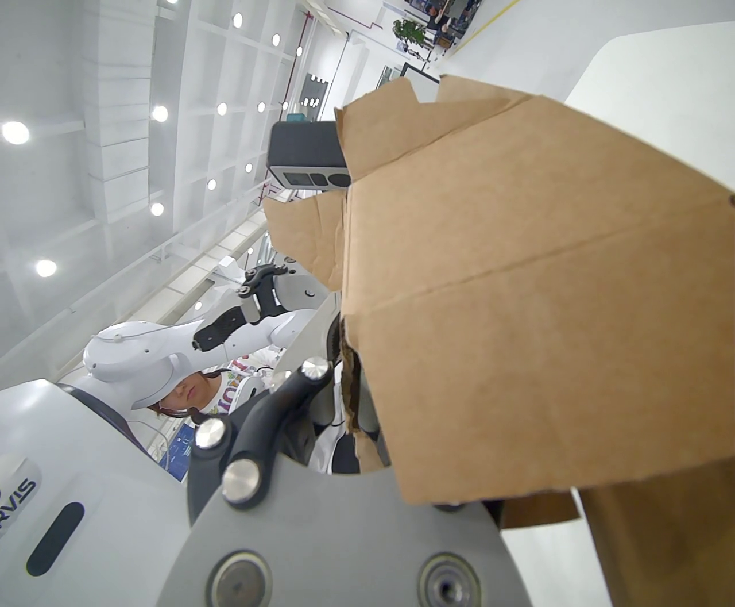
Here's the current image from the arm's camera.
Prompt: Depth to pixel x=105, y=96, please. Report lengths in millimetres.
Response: Its depth is about 3259mm.

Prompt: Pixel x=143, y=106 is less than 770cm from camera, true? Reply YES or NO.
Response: YES.

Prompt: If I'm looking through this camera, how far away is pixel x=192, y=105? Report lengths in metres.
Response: It's 4.208m away.

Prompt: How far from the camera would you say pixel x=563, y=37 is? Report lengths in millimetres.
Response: Pixel x=563, y=37 sits about 1292mm away.

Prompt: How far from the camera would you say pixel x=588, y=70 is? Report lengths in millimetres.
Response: Pixel x=588, y=70 sits about 333mm away.

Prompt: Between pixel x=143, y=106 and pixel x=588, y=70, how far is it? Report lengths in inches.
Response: That's roughly 211.8in.

